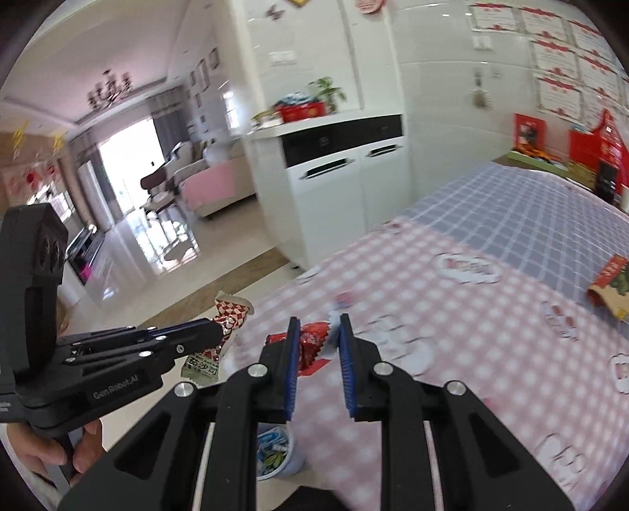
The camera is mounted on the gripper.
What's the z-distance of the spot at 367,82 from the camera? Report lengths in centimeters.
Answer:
127
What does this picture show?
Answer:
A home interior with a checked cloth-covered table, a white cabinet and a bright living area beyond, seen past black gripper jaws, with another black gripper held by a hand at the left.
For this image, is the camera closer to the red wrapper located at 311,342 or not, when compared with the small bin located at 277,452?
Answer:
yes
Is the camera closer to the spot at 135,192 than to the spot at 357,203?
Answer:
no
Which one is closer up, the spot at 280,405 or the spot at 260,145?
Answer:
spot at 280,405
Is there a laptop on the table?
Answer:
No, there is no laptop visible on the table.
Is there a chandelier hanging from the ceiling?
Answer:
Yes, in the far room.
